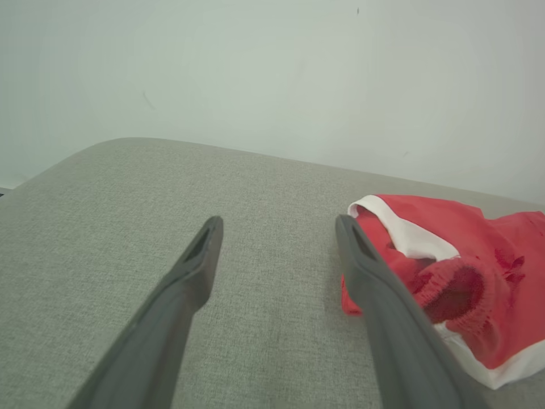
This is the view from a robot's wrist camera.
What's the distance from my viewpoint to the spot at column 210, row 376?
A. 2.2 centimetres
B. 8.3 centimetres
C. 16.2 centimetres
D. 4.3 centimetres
C

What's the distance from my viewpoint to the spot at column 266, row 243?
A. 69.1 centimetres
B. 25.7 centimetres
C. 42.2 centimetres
B

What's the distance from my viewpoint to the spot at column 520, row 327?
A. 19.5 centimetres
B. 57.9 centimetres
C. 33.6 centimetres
A

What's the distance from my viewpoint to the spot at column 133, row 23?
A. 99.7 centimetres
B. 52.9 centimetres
B

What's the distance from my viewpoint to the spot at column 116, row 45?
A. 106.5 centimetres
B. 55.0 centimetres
B

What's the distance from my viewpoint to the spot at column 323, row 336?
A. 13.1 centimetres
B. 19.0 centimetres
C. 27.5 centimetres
B

